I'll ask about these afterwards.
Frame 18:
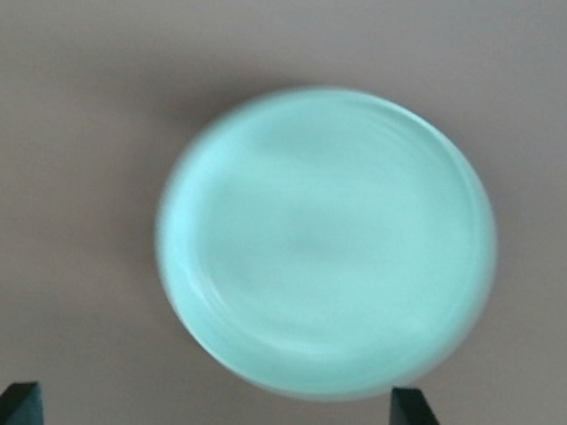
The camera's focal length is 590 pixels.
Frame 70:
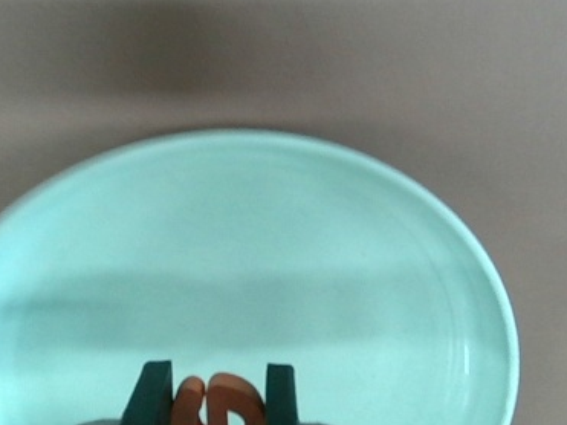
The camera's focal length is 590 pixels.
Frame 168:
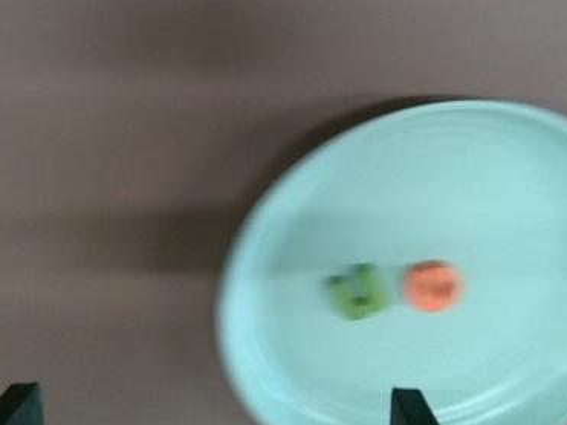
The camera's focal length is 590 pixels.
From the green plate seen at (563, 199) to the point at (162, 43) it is 19.4 centimetres.
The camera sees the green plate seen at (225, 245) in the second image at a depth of 20.1 centimetres.
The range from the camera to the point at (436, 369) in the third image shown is 31.2 centimetres.
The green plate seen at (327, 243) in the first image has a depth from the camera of 37.5 centimetres.
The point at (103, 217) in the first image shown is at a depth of 37.7 centimetres.
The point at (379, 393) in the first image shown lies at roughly 41.5 centimetres from the camera.
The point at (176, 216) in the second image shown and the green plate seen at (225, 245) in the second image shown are 2.0 centimetres apart.
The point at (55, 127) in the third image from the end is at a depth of 35.9 centimetres.
